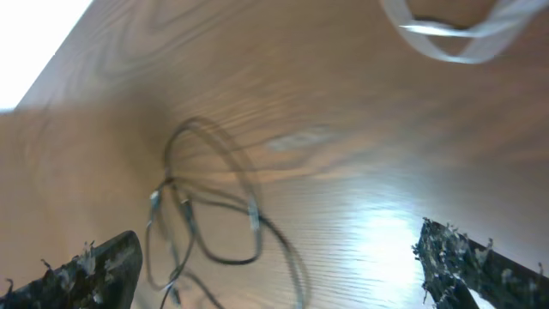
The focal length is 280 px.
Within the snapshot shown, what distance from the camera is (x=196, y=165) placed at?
1.347 feet

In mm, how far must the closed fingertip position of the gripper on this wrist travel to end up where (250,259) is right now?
319

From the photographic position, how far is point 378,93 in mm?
234

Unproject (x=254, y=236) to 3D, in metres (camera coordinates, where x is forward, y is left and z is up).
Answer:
(0.374, 0.023, -0.112)

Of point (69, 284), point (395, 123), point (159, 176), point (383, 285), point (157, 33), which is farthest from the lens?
point (159, 176)

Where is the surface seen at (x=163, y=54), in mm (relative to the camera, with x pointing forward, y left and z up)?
(392, 153, 139)

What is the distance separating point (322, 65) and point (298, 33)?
3.9cm

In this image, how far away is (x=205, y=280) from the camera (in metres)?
0.478

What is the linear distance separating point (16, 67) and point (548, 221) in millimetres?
939

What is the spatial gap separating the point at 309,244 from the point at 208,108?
21.2 centimetres

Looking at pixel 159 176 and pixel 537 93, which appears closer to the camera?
pixel 537 93

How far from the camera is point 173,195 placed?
18.48 inches

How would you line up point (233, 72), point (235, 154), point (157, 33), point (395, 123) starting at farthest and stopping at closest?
1. point (157, 33)
2. point (235, 154)
3. point (233, 72)
4. point (395, 123)

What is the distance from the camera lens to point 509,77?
0.183 meters

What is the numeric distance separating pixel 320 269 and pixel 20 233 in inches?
43.00

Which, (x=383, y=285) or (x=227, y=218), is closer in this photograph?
(x=383, y=285)

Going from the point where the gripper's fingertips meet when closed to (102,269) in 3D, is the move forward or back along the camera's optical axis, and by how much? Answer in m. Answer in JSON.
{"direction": "back", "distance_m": 0.022}

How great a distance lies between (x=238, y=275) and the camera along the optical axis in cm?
41.9

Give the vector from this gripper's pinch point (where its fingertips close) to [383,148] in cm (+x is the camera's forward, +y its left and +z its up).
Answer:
(14.9, -9.8, 3.9)

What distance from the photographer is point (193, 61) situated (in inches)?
14.11

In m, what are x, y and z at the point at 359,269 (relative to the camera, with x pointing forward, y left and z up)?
(0.289, -0.092, -0.122)

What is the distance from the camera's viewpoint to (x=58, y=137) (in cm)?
74.3

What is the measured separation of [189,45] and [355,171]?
259mm

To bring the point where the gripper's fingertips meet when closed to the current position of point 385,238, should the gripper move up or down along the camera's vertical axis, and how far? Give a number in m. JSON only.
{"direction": "down", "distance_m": 0.046}

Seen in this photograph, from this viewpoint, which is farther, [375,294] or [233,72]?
[233,72]

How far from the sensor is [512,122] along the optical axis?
187 millimetres

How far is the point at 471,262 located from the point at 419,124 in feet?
0.576
